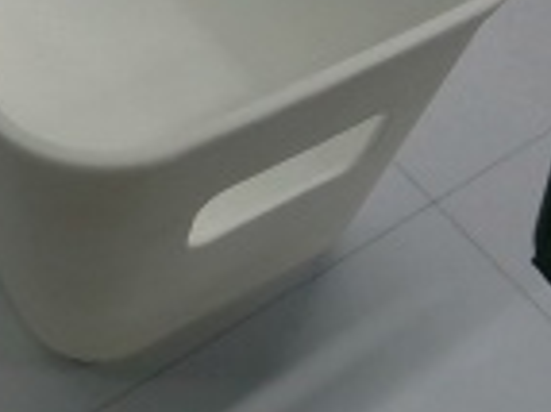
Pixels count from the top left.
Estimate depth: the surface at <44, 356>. Roughly 7.6in.
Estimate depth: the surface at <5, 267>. Roughly 6.8in.
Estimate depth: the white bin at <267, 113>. Roughly 4.8in.
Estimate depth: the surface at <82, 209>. Roughly 4.7in.
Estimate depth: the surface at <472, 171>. Roughly 9.6in.
